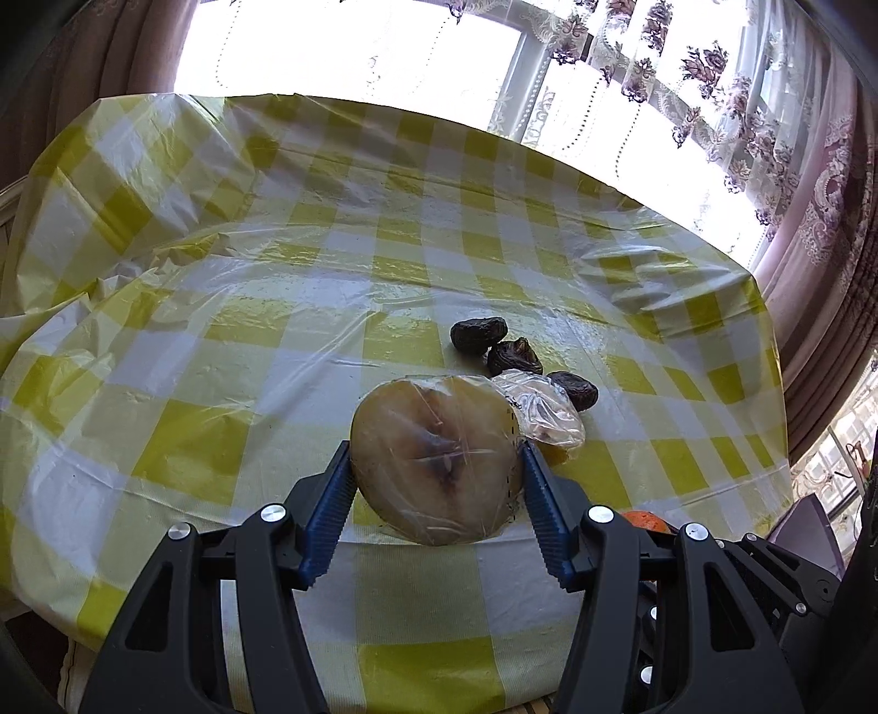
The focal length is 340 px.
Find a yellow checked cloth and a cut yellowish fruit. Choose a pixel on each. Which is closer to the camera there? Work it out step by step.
Yellow checked cloth: pixel (218, 271), depth ≈ 24.7 cm
Cut yellowish fruit: pixel (434, 445), depth ≈ 11.1 cm
Depths: 11.1 < 24.7
Answer: cut yellowish fruit
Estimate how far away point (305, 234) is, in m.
0.341
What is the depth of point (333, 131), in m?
0.412
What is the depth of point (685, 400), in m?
0.307
